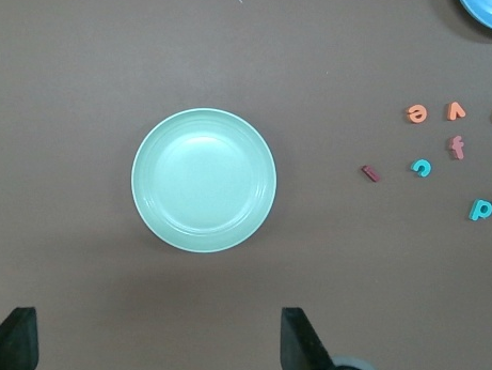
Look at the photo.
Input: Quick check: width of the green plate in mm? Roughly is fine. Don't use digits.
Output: One hundred ninety-seven millimetres
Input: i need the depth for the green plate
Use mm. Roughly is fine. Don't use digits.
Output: Five hundred eighty-four millimetres
